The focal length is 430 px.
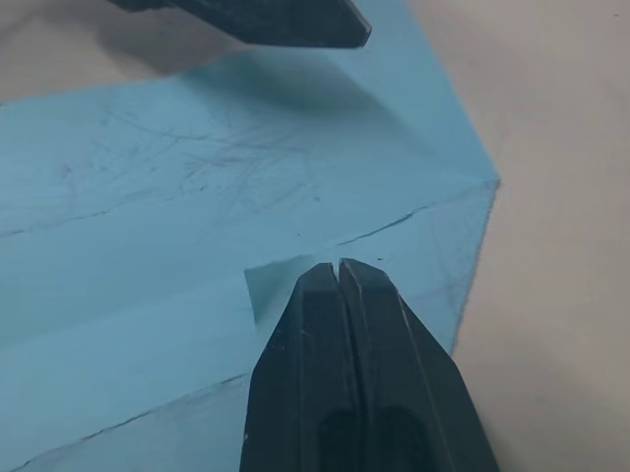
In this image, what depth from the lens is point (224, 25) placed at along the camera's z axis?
111mm

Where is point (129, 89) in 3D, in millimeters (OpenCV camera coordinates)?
(-63, -49, 142)

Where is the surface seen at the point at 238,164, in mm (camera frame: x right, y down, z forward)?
(-23, -21, 126)

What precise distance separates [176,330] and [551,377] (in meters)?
0.083

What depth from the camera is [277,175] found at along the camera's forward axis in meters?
0.124

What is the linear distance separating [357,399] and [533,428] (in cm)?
5.2

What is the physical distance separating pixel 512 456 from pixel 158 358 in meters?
0.076

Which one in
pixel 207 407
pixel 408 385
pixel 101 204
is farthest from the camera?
pixel 101 204

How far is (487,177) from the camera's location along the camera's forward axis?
0.410 feet

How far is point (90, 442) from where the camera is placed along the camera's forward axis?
0.081 meters

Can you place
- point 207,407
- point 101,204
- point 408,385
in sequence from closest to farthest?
point 408,385, point 207,407, point 101,204

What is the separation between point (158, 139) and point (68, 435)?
0.275 ft

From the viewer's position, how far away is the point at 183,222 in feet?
0.375

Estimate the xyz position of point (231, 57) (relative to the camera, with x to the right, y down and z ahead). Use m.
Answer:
(-0.029, -0.063, 0.149)

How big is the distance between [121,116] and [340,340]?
0.108m

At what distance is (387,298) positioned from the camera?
0.076 m

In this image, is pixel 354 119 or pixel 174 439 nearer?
pixel 174 439

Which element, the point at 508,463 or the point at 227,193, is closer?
the point at 508,463

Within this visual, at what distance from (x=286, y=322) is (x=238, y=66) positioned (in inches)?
4.11

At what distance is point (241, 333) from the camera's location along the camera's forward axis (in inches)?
3.69

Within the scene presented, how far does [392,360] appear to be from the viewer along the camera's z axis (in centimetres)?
6.5

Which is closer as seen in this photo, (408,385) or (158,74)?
(408,385)

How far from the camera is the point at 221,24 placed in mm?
110
